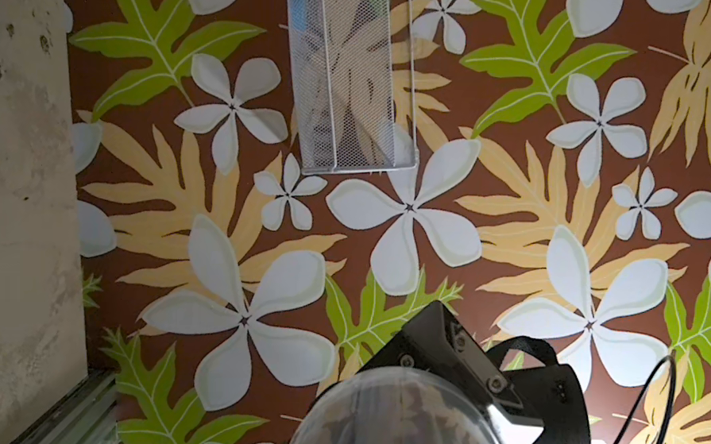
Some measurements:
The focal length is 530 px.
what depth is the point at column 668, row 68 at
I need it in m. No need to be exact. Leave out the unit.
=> 0.73
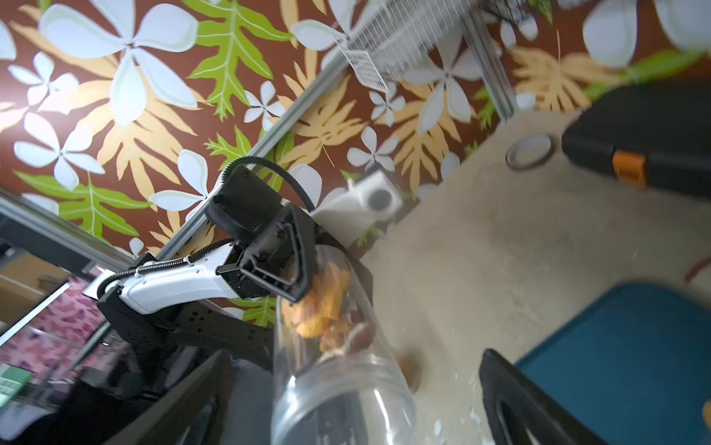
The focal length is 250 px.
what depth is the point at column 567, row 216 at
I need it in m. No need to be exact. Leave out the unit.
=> 0.43
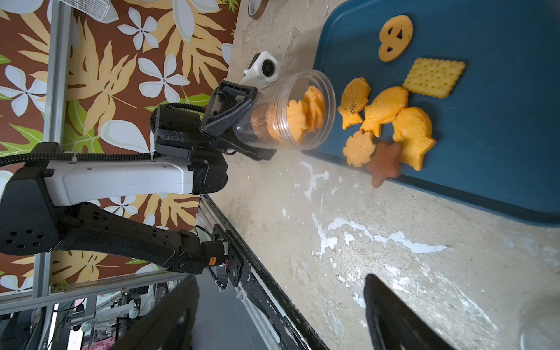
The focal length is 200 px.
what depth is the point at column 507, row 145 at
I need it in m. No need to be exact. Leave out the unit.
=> 0.16
